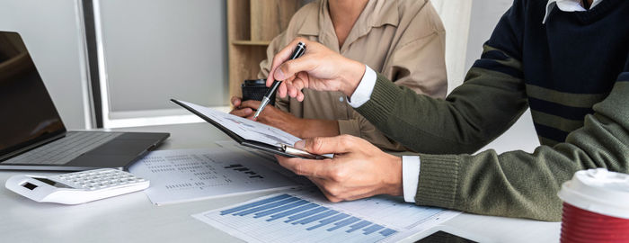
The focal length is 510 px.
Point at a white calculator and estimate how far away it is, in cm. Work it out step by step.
Position in the image: (76, 186)
Endpoints: (8, 188), (148, 183)
Size in pixels = √((148 − 8)² + (188 − 183)²) = 140 px
True size ≈ 17.7 cm
Distance = focal length × true size ÷ size in pixels = 510 × 17.7 ÷ 140 = 64.5 cm
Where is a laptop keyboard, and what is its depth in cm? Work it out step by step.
Position in the image: (65, 148)
Endpoints: (5, 162), (121, 132)
Size in pixels = √((121 − 5)² + (162 − 132)²) = 120 px
True size ≈ 19.6 cm
Distance = focal length × true size ÷ size in pixels = 510 × 19.6 ÷ 120 = 83.3 cm
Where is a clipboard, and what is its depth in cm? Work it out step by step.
Position in the image: (250, 142)
Endpoints: (171, 101), (329, 157)
Size in pixels = √((329 − 171)² + (157 − 101)²) = 168 px
True size ≈ 20.5 cm
Distance = focal length × true size ÷ size in pixels = 510 × 20.5 ÷ 168 = 62.2 cm
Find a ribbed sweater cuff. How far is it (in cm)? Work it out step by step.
Position in the image: (438, 181)
Endpoints: (435, 205), (441, 155)
Size in pixels = √((441 − 435)² + (205 − 155)²) = 50 px
True size ≈ 6.4 cm
Distance = focal length × true size ÷ size in pixels = 510 × 6.4 ÷ 50 = 65.3 cm
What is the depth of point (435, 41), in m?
1.17
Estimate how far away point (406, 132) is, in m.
0.89
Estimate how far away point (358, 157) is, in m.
0.65
